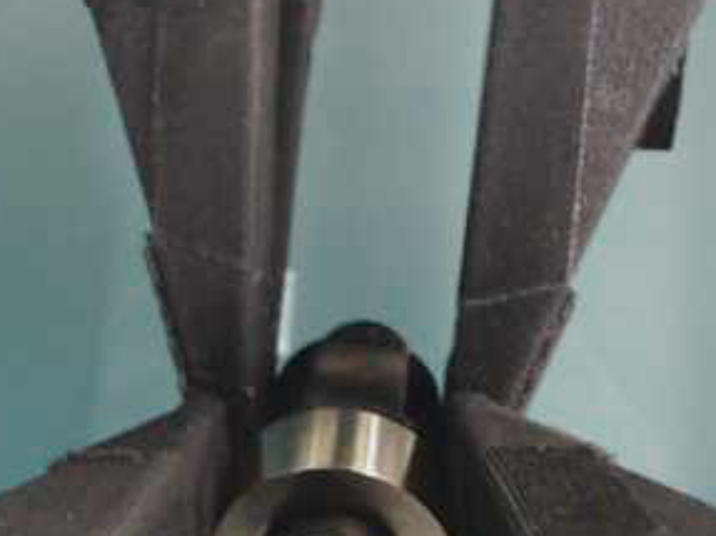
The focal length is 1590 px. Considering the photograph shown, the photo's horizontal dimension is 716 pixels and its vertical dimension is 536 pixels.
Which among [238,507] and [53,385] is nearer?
[238,507]

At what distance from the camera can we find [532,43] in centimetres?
11.9

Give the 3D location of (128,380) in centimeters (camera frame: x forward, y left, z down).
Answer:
(30.1, 4.4, 2.1)

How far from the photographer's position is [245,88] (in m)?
0.123

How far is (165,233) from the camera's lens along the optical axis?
0.415ft

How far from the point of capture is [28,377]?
0.982 feet

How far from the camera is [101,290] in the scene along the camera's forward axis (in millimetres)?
311

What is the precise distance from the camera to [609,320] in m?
0.324

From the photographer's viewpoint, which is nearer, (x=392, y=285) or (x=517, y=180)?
(x=517, y=180)

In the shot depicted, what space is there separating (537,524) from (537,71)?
3.5cm

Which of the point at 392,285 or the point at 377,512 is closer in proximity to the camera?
the point at 377,512

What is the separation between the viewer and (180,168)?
0.125 meters

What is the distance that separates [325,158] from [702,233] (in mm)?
82

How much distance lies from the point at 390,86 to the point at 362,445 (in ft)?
0.686

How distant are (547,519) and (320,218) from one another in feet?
0.739

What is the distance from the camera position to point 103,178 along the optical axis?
326 mm

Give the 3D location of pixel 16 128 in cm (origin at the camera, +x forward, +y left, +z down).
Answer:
(33.0, 7.0, -2.9)

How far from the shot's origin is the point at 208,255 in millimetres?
126

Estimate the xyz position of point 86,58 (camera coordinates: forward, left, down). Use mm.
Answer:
(342, 58, -45)

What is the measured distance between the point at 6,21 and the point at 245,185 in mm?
235
